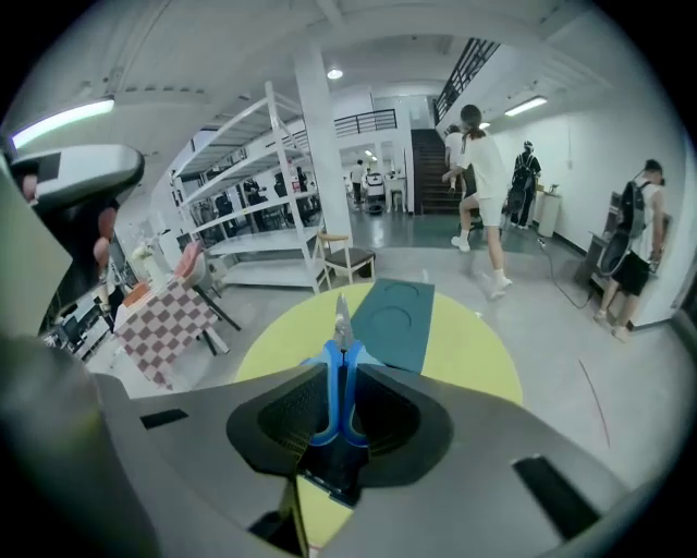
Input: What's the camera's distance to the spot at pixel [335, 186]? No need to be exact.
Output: 1.5 m
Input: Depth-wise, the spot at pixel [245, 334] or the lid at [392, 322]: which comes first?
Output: the lid at [392, 322]
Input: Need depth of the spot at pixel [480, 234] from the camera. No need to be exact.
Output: 1.8 m
